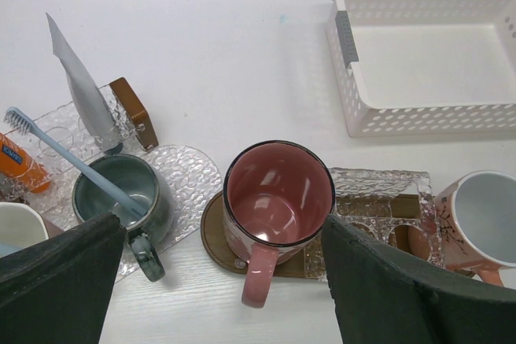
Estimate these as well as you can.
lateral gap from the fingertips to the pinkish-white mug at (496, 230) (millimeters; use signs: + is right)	+245
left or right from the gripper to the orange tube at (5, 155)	left
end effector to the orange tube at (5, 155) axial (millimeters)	135
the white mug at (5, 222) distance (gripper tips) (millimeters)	241
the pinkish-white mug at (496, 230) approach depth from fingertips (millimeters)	80
